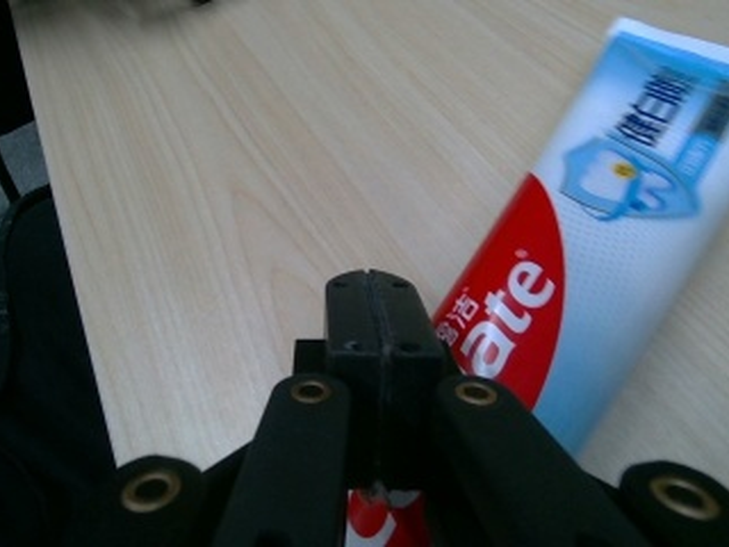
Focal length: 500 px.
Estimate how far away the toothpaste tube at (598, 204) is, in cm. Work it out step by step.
Real span: about 4.6 cm
Opposite edges: (537, 164), (693, 266)
Span in the image = sqrt((693 - 537)^2 + (266 - 164)^2) = 186 px
Depth = focal length * real span / span in the image = 500 * 4.6 / 186 = 12.4 cm
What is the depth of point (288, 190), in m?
0.18
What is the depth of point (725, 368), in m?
0.12
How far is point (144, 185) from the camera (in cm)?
19.9
